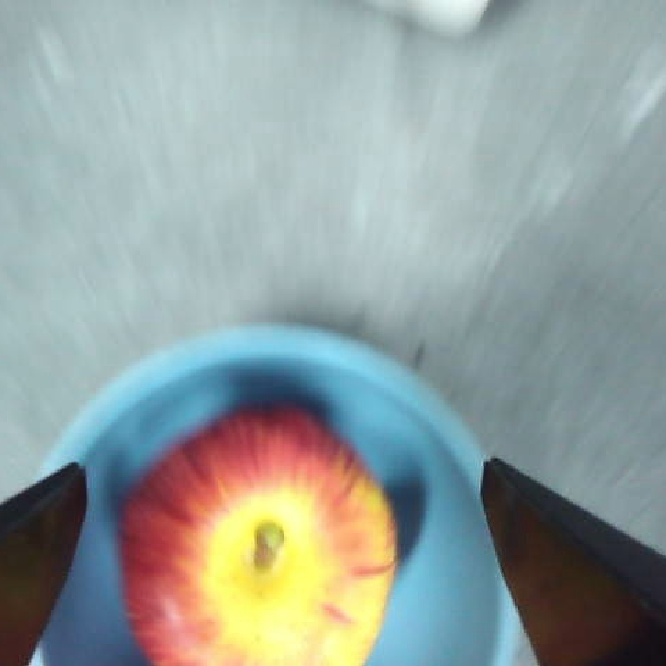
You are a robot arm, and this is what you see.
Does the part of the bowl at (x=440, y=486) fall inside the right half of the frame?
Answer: Yes
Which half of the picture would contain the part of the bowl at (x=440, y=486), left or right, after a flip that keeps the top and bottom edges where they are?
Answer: Left
